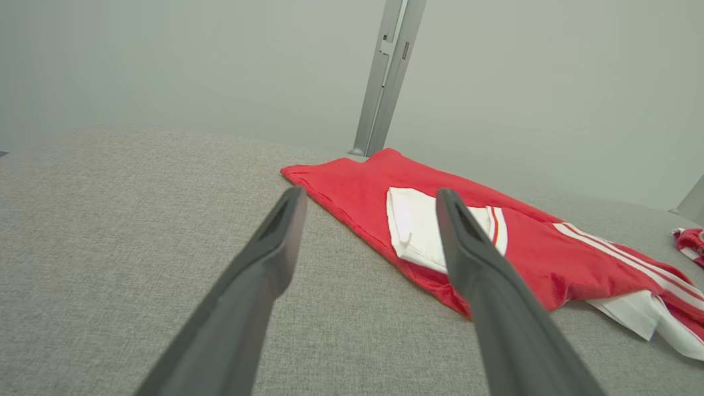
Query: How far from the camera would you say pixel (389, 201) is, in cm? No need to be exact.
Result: It's about 34 cm away.
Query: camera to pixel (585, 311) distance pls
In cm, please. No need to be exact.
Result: Close to 28 cm.
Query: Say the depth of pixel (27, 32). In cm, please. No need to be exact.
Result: It's roughly 62 cm from the lens.
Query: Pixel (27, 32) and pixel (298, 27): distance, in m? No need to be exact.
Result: Roughly 0.55 m.
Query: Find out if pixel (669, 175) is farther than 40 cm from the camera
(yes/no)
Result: Yes.
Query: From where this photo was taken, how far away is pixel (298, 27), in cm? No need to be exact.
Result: Pixel (298, 27) sits about 63 cm away.
